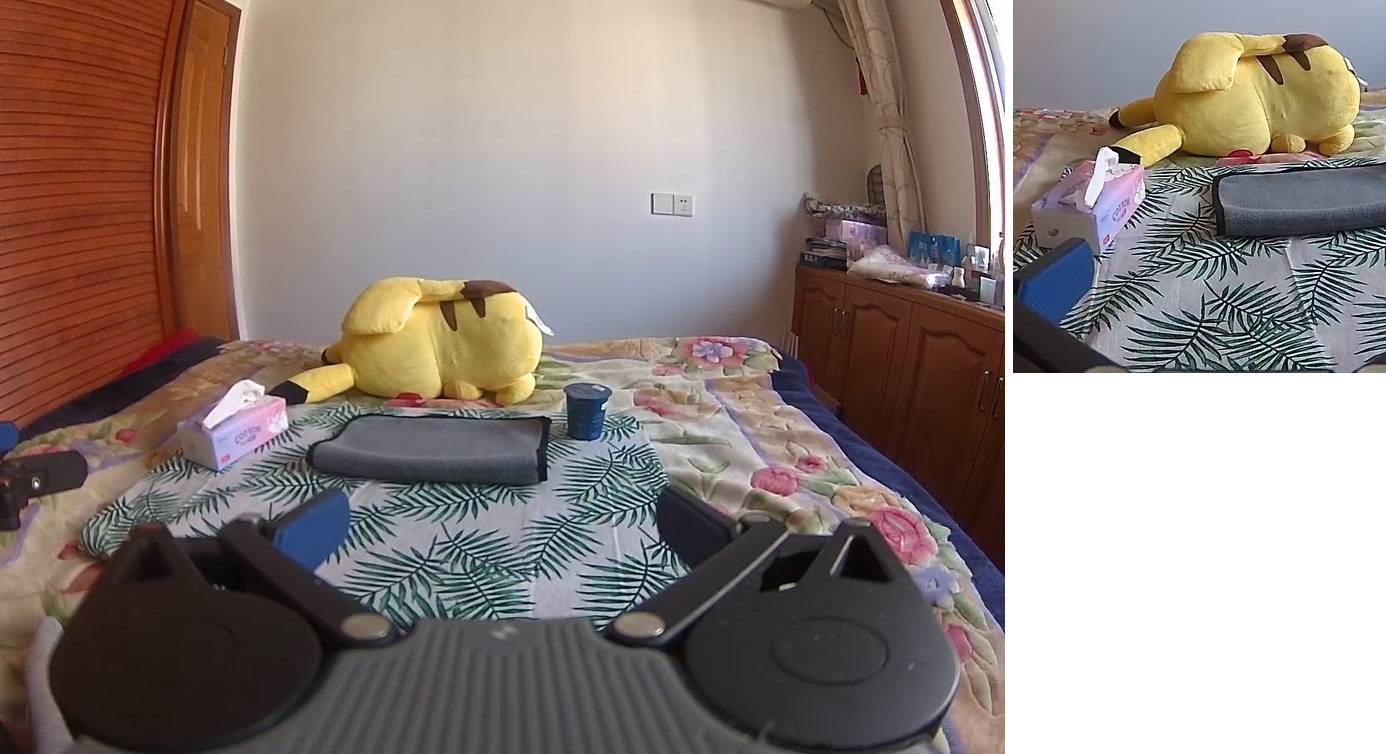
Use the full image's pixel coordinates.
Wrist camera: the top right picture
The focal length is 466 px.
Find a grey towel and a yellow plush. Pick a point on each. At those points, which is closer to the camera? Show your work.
Grey towel: pixel (1333, 197), depth ≈ 59.1 cm
Yellow plush: pixel (1255, 102), depth ≈ 82.4 cm
Comparison: 59.1 < 82.4
Answer: grey towel
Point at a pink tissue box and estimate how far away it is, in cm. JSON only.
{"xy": [1093, 204], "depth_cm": 47.6}
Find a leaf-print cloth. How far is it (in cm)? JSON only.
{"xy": [1241, 301], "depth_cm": 41.2}
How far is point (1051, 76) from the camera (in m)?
1.813
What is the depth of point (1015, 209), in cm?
60.8
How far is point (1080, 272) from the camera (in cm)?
12.6
